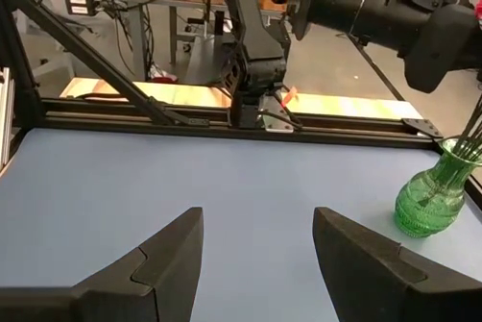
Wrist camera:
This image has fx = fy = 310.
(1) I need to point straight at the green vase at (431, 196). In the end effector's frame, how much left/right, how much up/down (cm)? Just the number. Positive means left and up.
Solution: -23.2, -11.1
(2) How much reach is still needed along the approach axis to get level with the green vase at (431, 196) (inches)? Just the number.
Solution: 10.0
